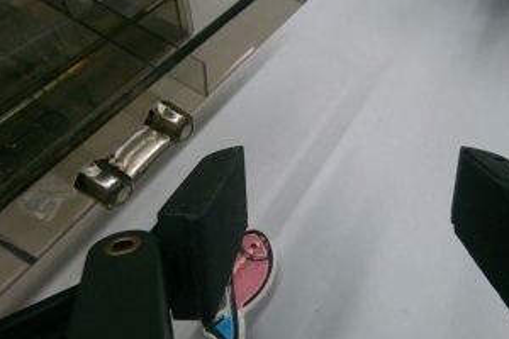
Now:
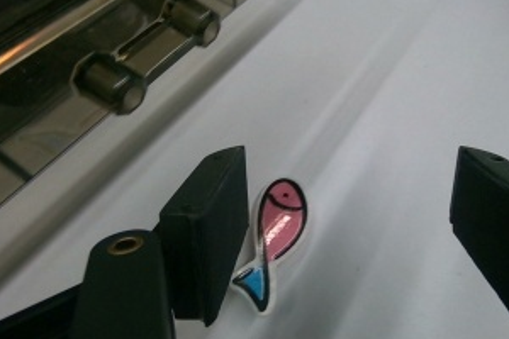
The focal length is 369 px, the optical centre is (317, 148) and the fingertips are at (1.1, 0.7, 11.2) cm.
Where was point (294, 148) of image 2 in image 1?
[261, 200]
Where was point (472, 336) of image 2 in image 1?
out of view
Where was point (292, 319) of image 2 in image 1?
out of view
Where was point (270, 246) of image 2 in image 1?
[239, 294]
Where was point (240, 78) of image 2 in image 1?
[211, 136]
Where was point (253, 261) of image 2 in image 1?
[224, 309]
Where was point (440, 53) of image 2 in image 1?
[393, 106]
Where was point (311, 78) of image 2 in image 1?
[276, 134]
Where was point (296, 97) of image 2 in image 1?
[263, 152]
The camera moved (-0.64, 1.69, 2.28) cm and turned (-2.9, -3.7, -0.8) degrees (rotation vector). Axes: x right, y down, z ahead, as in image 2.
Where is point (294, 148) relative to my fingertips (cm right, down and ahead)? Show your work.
In image 1: (261, 200)
Lens distortion: small
Without the rotation = (261, 200) rotated by (2.9, 3.7, 0.8) degrees = (285, 180)
Shift in y = 180 − 148 = 32 px
Pixels from centre = 180 − 148 = 32 px
Depth = (focal length × move down − pixels from centre × move ahead) ÷ shift = (369 × 1.69 − 32 × 2.28) ÷ 32 = (623.61 − 72.96) ÷ 32 = 550.65 ÷ 32 = 17.2 cm
Right of the camera = (x − centre x) × depth ÷ focal length = (294 − 317) × 17.2 ÷ 369 = -1.1 cm
Down from the camera = (y − centre y) × depth ÷ focal length = (148 − 148) × 17.2 ÷ 369 = 0.0 cm
From the fingertips = (right, down, depth) − fingertips = (-1.1, 0.0, 17.2) − (1.1, 0.7, 11.2) = (-2.2, -0.7, 6.0) cm
Would closing now pinch that exact spot? no
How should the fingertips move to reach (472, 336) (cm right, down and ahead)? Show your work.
In image 1: out of view, so can't triangulate
Depth by eye ≈ 13.5 cm
Right of the camera = (x − centre x) × depth ÷ focal length = (472 − 317) × 13.5 ÷ 369 = 5.7 cm
Down from the camera = (y − centre y) × depth ÷ focal length = (336 − 148) × 13.5 ÷ 369 = 6.9 cm
From the fingertips = (right, down, depth) − fingertips = (5.7, 6.9, 13.5) − (1.1, 0.7, 11.2) = (4.6, 6.2, 2.3) cm
Would closing now pinch that exact spot? no
